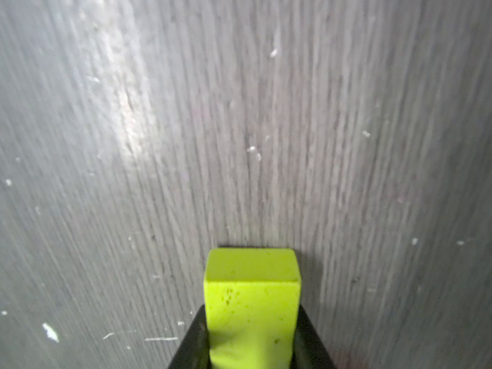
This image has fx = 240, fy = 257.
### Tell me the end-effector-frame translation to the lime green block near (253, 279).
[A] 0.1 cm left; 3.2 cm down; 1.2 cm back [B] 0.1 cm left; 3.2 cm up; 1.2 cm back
[B]

